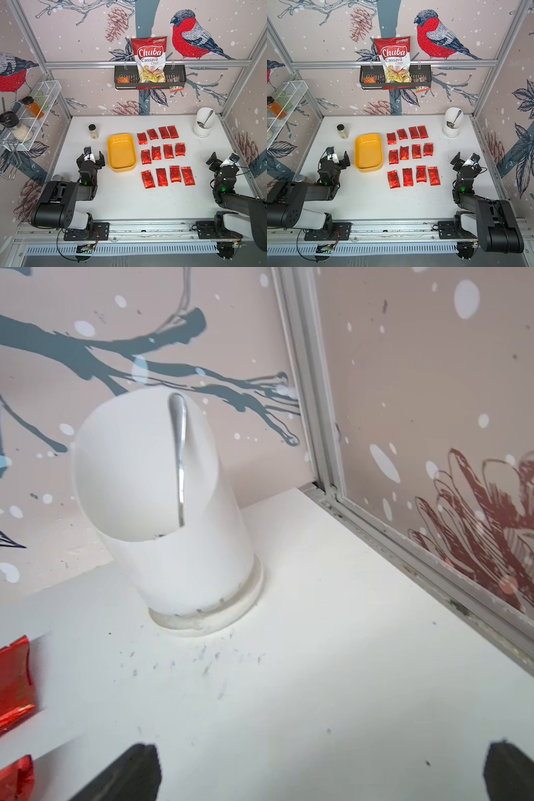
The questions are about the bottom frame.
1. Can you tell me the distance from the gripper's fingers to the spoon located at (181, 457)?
Something like 11.6 inches.
